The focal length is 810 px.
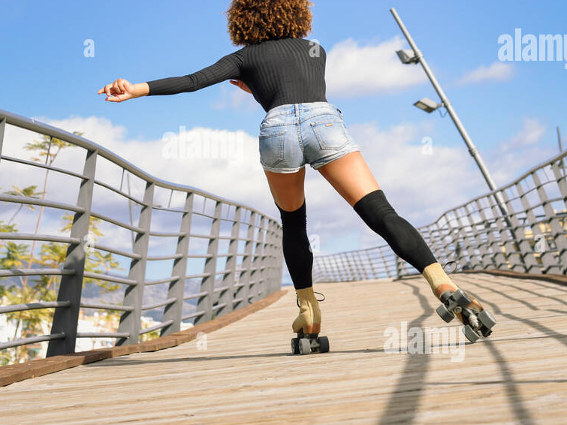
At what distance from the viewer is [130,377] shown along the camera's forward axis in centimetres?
398

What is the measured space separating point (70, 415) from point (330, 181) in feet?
5.56

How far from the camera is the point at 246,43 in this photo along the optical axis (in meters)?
4.19

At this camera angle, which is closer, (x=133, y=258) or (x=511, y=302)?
(x=133, y=258)

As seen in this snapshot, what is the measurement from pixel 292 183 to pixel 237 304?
23.4 feet

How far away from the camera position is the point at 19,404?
3.19 meters

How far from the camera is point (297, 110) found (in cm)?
383

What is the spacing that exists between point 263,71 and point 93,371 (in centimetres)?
183

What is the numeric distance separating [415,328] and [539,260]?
24.0ft

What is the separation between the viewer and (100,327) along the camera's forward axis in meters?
24.0

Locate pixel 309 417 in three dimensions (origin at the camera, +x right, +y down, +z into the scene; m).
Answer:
(0.07, 0.61, 2.45)

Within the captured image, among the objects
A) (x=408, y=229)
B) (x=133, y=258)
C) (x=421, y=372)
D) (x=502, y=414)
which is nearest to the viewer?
(x=502, y=414)

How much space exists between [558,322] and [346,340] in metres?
1.23

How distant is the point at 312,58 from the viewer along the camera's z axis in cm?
400

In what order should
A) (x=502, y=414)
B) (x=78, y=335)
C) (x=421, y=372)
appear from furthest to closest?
(x=78, y=335), (x=421, y=372), (x=502, y=414)

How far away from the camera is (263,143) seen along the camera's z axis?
3891 millimetres

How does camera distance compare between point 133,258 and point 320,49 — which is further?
point 133,258

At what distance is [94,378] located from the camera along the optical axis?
396 centimetres

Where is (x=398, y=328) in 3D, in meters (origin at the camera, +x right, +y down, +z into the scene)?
(0.77, 0.78, 5.58)

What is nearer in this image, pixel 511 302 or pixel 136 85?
pixel 136 85

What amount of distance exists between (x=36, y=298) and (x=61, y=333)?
44.3 ft

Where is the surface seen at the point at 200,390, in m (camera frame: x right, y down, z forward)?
(-0.34, 0.72, 3.27)

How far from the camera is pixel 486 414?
2272 mm
